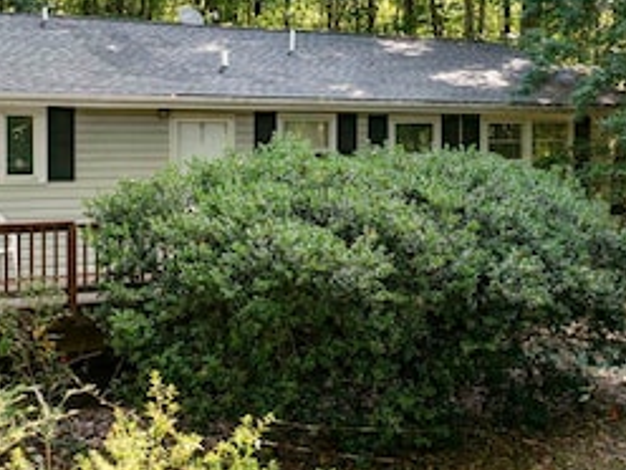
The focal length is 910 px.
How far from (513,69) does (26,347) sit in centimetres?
1238

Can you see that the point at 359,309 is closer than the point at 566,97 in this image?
Yes

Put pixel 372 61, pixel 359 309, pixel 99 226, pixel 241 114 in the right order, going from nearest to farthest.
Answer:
pixel 359 309 < pixel 99 226 < pixel 241 114 < pixel 372 61

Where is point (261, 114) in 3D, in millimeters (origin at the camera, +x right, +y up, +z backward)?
(-792, 1812, -13604)

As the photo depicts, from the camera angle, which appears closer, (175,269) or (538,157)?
(175,269)

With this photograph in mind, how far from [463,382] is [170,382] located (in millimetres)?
2288

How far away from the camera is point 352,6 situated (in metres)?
27.5

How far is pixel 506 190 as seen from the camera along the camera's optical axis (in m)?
7.82

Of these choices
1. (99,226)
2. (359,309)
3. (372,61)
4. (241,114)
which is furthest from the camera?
(372,61)

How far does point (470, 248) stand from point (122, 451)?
3693mm

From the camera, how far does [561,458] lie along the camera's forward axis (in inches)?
292

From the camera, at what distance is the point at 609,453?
7.45m

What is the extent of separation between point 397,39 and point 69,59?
7543mm

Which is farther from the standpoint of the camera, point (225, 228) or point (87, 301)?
point (87, 301)

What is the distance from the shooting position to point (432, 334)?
22.8 ft

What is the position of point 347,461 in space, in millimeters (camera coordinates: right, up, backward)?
(258, -1764, -7184)

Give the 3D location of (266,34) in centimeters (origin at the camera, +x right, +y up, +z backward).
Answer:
(-87, 368, -1647)

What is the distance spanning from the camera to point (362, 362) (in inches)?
262

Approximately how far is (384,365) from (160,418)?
288 centimetres

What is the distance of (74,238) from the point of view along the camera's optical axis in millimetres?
8768

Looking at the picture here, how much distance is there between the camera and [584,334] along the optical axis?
7.84 meters

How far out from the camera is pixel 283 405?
659 cm

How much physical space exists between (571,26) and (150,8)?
13.9 metres
